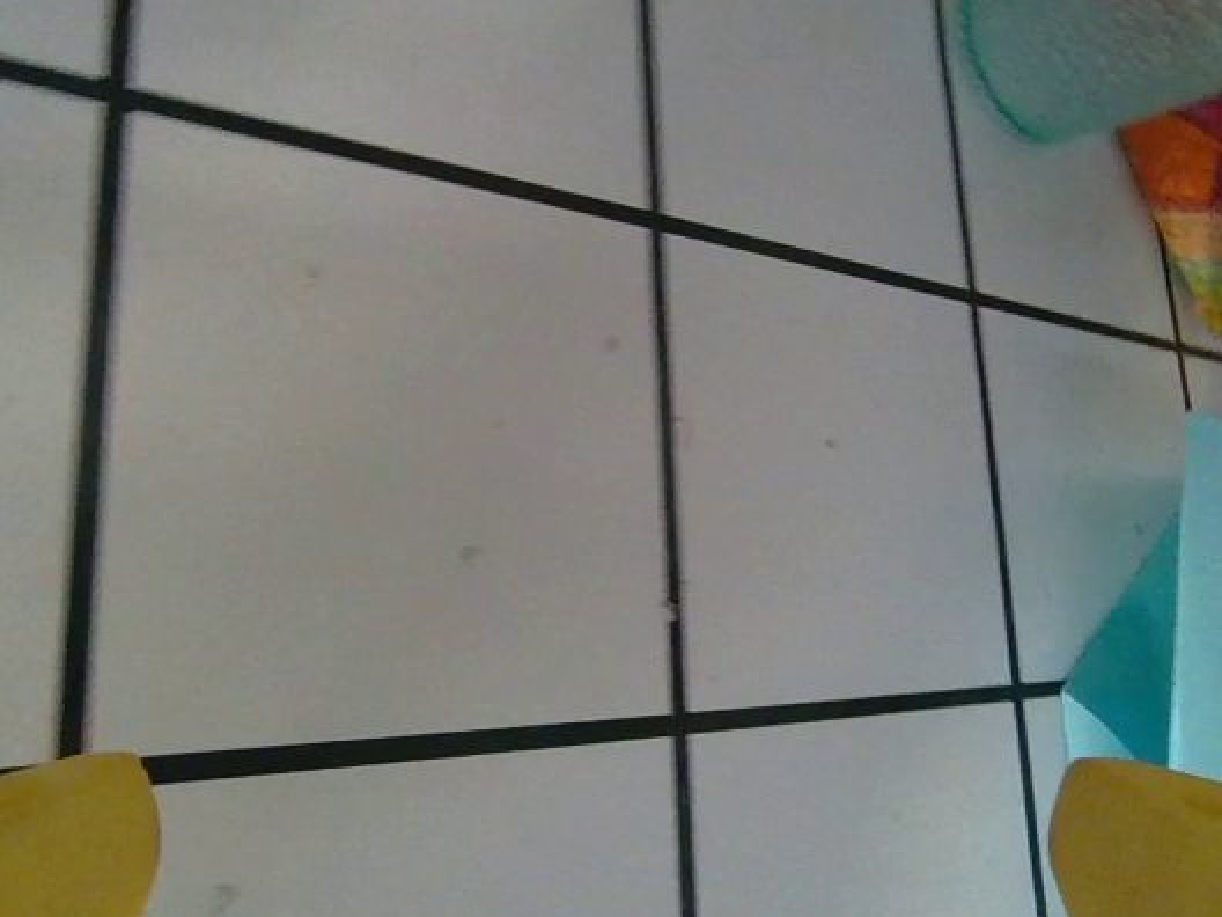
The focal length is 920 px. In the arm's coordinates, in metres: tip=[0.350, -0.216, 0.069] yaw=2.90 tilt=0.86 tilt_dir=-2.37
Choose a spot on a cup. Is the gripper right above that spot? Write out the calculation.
Cup: pixel (1139, 1)
Going straight down, the gripper lands at: (400, 763)
Error right in the picture ~ 0.151 m
Error up in the picture ~ 0.166 m
Picture right, in the arm's axes = (cos(yaw), sin(yaw)) = (cos(2.90), sin(2.90)) = (-0.971, 0.239)
Picture up, in the arm's axes = (-sin(yaw), cos(yaw)) = (-0.239, -0.971)
Move = error right * picture right + error up * picture up = 0.151 * (-0.971, 0.239) + 0.166 * (-0.239, -0.971) = (-0.186, -0.125) m
Target = tip + move = (0.350, -0.216) + (-0.186, -0.125) = (0.164, -0.341) m
Distance to move = sqrt((-0.186)**2 + (-0.125)**2) = 0.224 m
Lined up (within 0.02 m)? 0.224 >= 0.02, so no
